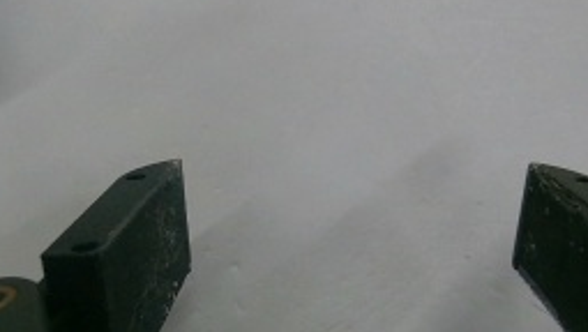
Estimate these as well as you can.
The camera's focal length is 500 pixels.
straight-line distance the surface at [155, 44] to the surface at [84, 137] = 3.2 cm
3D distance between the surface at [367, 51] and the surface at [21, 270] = 10.3 cm
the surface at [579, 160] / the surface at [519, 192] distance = 2.1 cm
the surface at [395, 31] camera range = 14.6 cm
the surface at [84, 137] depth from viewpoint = 12.8 cm
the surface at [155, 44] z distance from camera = 14.0 cm
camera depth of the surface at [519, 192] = 12.8 cm
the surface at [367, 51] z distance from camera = 14.3 cm
